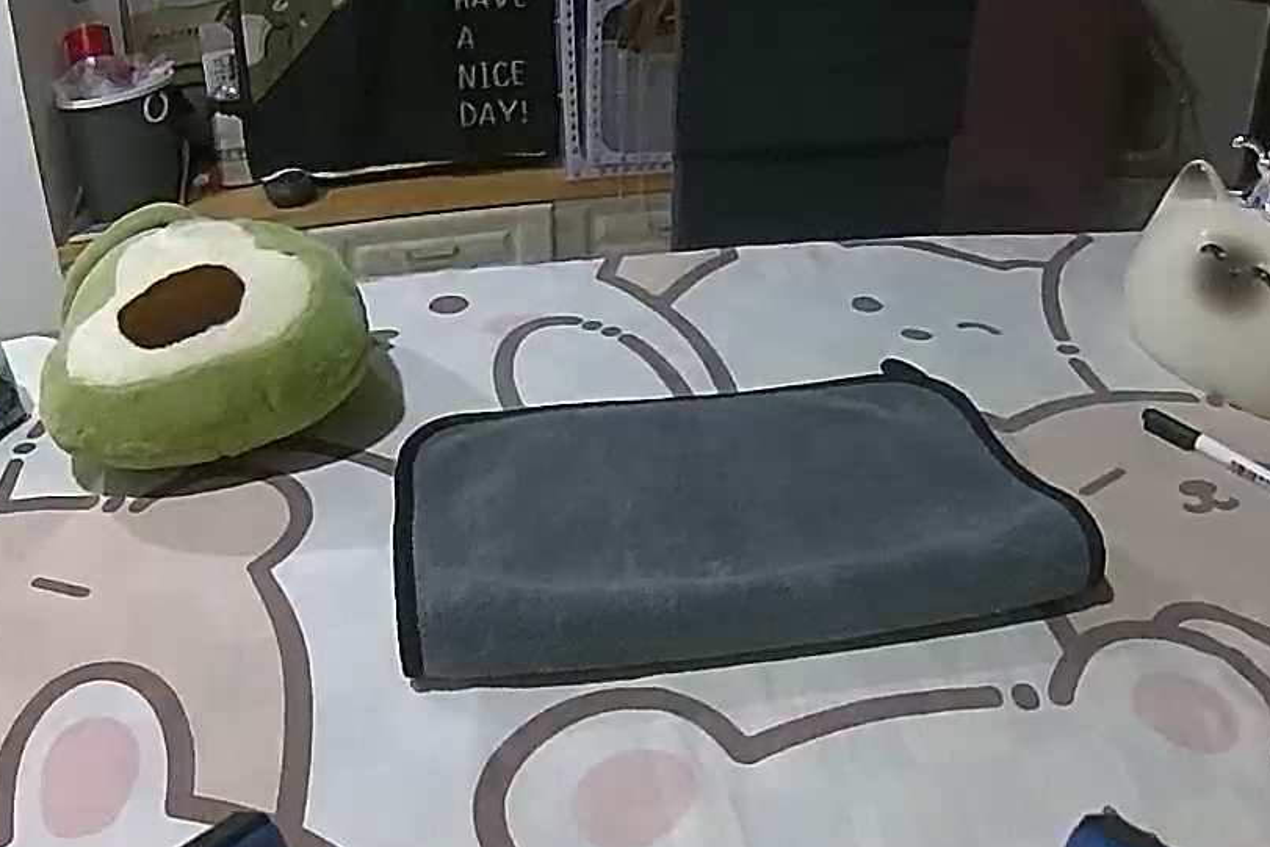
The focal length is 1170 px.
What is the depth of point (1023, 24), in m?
1.871
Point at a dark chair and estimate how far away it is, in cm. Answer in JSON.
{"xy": [822, 93], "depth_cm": 130.2}
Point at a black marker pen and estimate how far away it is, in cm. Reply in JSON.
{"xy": [1256, 475], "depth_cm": 56.9}
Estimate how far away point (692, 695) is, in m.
0.448
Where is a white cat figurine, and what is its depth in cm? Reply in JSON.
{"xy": [1256, 326], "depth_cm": 59.3}
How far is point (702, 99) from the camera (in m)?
1.267
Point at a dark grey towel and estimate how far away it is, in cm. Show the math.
Location: (733, 522)
Edges: (391, 565), (1052, 485)
Span in the image = √((1052 − 391)² + (565 − 485)²) = 666 px
True span ≈ 29.5 cm
Depth = focal length × true span ÷ span in the image = 1170 × 29.5 ÷ 666 = 51.8 cm
